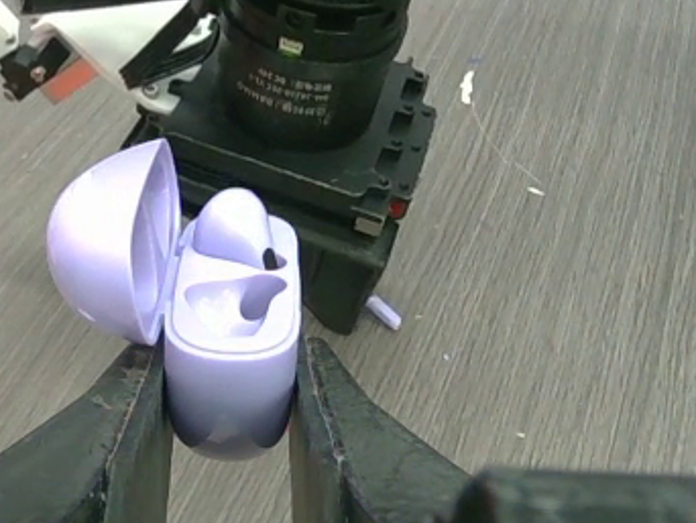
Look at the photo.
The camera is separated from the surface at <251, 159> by 25.5 cm.
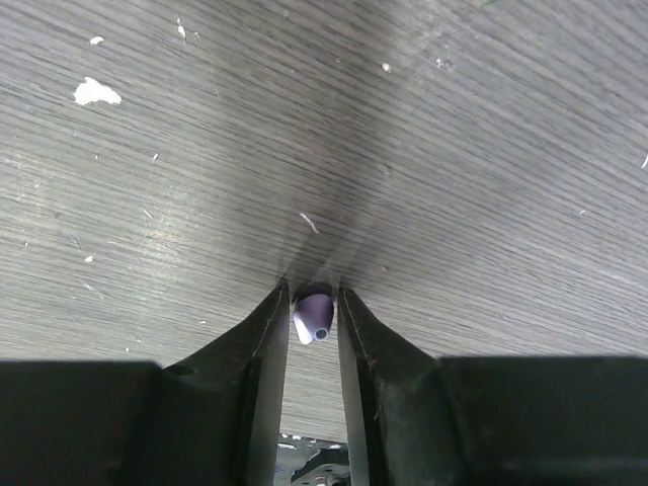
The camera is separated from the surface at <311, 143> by 10.2 cm.
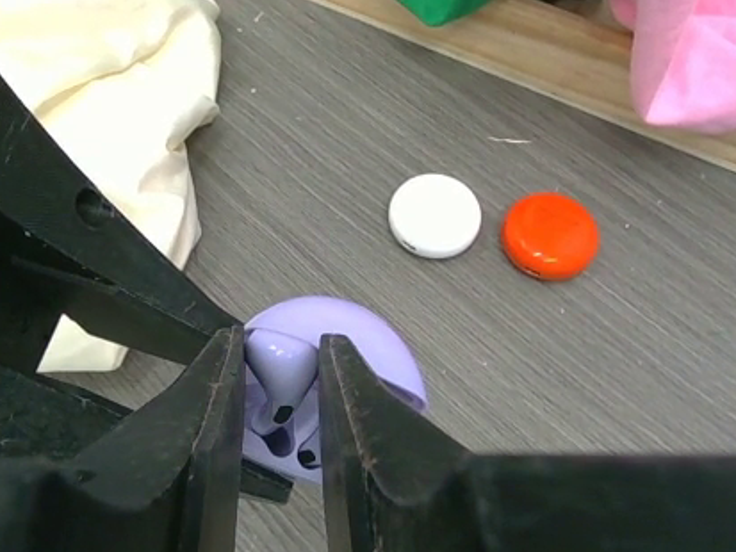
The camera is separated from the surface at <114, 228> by 14.8 cm.
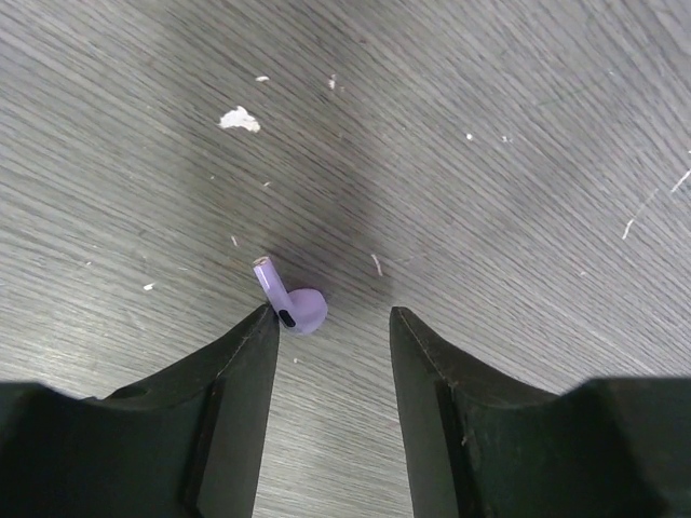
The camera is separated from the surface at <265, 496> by 21.2 cm.
